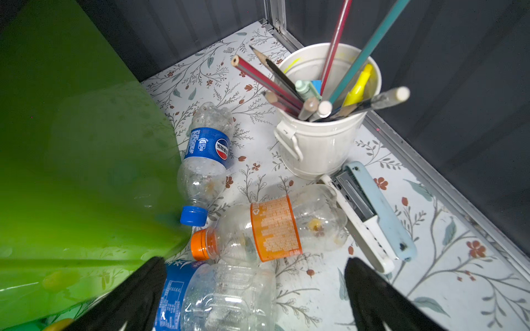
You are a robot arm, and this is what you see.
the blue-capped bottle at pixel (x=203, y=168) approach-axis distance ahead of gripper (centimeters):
14
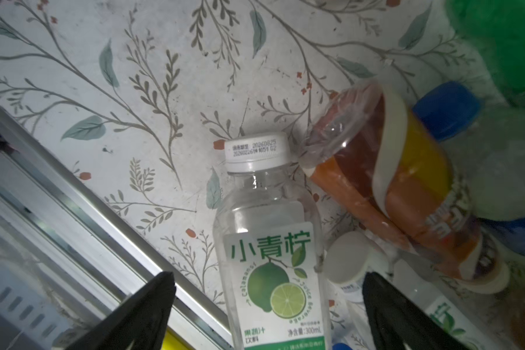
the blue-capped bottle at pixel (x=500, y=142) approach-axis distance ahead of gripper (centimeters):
7
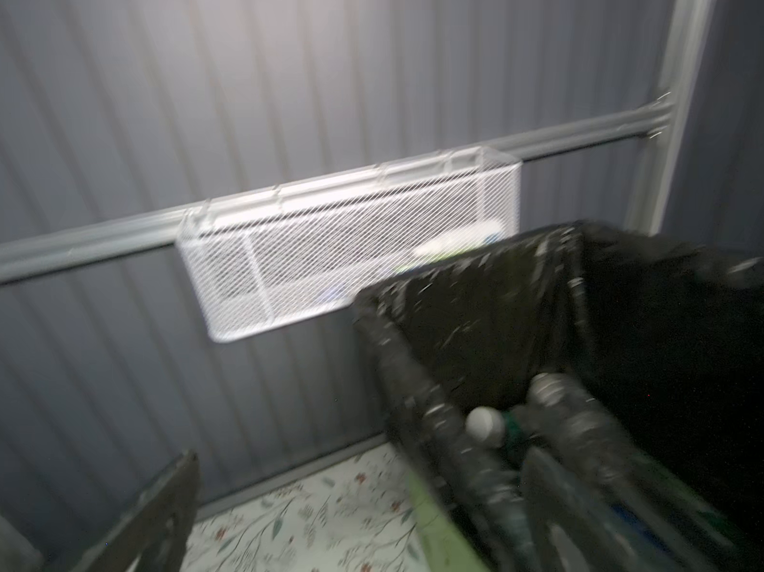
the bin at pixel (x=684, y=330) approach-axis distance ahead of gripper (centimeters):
19
